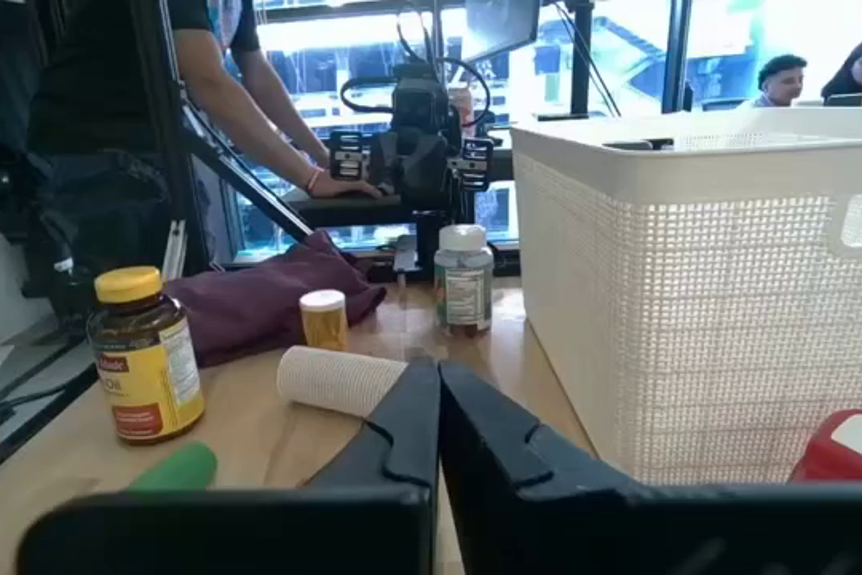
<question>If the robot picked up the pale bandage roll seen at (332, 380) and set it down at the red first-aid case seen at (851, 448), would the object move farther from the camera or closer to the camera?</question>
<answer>Closer</answer>
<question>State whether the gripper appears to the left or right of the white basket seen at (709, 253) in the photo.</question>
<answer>Left</answer>
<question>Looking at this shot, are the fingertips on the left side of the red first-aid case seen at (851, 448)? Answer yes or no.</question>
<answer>Yes</answer>
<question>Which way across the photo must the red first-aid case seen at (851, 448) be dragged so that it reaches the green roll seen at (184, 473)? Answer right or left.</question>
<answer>Left</answer>
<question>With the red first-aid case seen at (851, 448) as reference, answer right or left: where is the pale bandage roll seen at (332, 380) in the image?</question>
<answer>Left</answer>
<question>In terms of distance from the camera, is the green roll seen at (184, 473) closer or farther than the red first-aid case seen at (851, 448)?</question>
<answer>Farther</answer>
